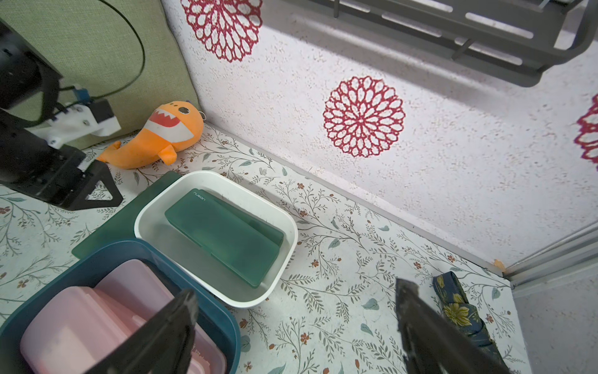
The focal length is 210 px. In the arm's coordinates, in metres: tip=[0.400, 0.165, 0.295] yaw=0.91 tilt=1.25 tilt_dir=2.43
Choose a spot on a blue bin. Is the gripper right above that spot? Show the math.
Blue bin: pixel (86, 273)
Where the gripper would land: (264, 371)
Offset right in the picture ≈ -0.258 m
Offset up in the picture ≈ 0.086 m
Picture right, in the arm's axes = (cos(yaw), sin(yaw)) = (cos(0.91), sin(0.91)) = (0.614, 0.790)
Picture up, in the arm's axes = (-sin(yaw), cos(yaw)) = (-0.790, 0.614)
Move = offset right × picture right + offset up × picture up = -0.258 × (0.614, 0.790) + 0.086 × (-0.790, 0.614) = (-0.226, -0.151) m
Goal = tip + move = (0.400, 0.165) + (-0.226, -0.151) = (0.174, 0.014) m
Length of the move = √((-0.226)² + (-0.151)²) = 0.272 m
Lined up (within 0.02 m)? 0.272 ≥ 0.02, so no
